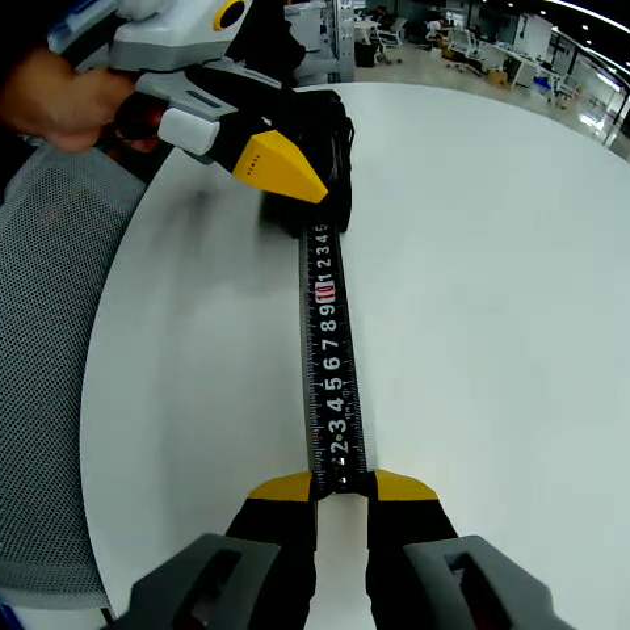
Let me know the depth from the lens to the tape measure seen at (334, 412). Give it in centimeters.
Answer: Roughly 11.4 centimeters.
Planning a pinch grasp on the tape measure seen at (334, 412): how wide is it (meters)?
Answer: Something like 0.022 meters.
